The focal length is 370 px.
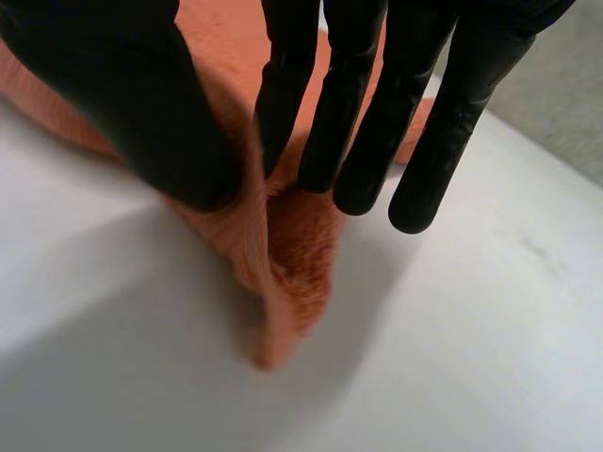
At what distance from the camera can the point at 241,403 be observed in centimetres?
10.2

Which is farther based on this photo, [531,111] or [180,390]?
[531,111]

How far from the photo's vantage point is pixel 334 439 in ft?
0.34

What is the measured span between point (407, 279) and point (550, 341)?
3.28 inches

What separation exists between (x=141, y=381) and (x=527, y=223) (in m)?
0.29

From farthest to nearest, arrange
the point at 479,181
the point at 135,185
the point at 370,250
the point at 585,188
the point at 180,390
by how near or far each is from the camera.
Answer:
the point at 585,188 → the point at 479,181 → the point at 370,250 → the point at 135,185 → the point at 180,390

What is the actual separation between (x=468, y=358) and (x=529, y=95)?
535 millimetres

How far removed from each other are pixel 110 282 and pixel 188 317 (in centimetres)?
2.5

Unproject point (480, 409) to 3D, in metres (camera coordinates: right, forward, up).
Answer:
(0.066, 0.132, -0.067)

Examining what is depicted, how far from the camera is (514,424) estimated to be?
0.439 ft

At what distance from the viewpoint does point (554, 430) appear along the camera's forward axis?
13.9cm

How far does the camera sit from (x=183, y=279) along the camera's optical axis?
11.8 cm

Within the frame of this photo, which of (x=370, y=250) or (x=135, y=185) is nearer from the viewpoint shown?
(x=135, y=185)

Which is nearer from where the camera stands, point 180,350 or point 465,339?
point 180,350

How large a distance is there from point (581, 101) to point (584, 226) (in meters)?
0.28

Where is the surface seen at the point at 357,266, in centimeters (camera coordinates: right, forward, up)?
(2.5, 15.8, -1.9)

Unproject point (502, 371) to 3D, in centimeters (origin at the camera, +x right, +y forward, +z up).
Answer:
(8.4, 15.1, -6.1)

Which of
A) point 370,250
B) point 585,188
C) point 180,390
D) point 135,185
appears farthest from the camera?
point 585,188

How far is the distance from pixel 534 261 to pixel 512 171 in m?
0.16

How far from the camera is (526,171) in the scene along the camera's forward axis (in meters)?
0.40

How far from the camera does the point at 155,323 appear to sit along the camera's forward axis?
4.12 inches

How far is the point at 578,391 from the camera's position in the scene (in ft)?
0.53

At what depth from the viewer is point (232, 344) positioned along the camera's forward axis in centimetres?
11.2
